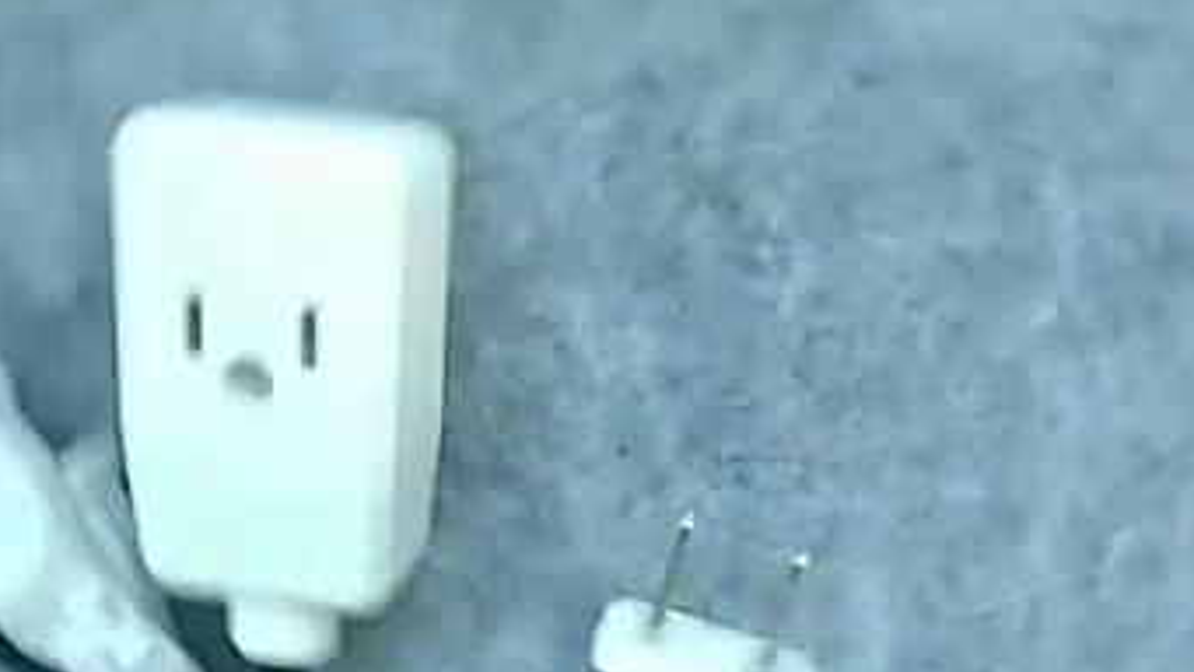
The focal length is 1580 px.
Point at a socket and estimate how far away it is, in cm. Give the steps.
Pixel: (278, 351)
Opposite edges: (281, 106), (281, 663)
Apparent size = 663 - 106 = 557 px
Physical size ≈ 5.8 cm
Depth = focal length × physical size / apparent size = 1580 × 5.8 / 557 = 16.5 cm
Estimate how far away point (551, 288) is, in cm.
16.8
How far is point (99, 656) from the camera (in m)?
0.168
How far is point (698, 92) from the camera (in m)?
0.161
